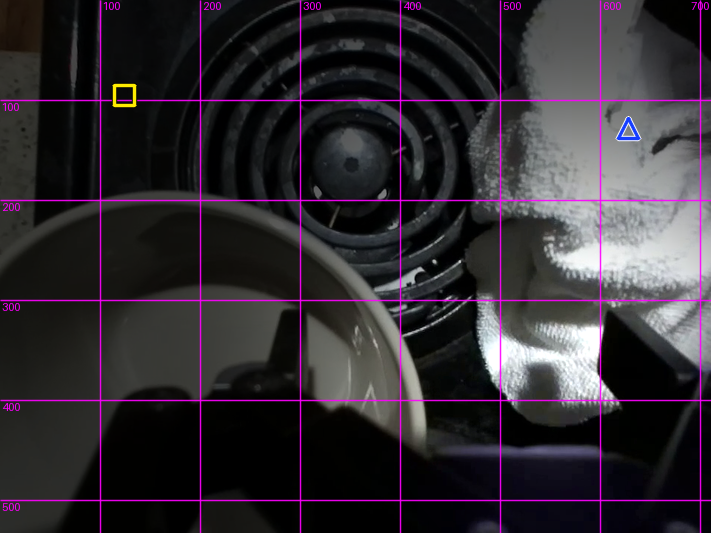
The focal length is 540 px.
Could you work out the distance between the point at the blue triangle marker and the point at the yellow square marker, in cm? about 21.8 cm
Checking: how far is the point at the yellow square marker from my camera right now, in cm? about 25.3 cm
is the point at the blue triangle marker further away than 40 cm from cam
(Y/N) N
